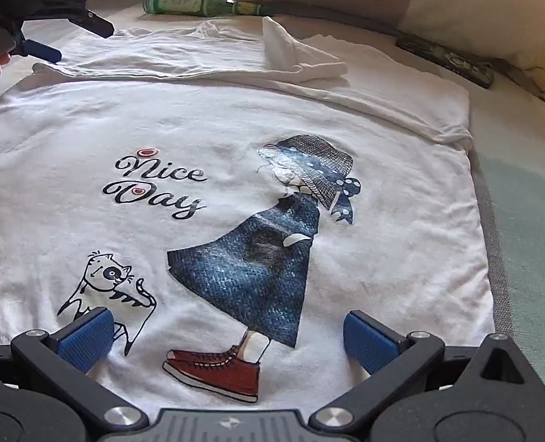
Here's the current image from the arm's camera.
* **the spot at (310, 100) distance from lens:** 0.30 metres.
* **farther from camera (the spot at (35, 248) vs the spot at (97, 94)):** The spot at (97, 94).
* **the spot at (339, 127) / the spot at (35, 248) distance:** 0.23 metres.
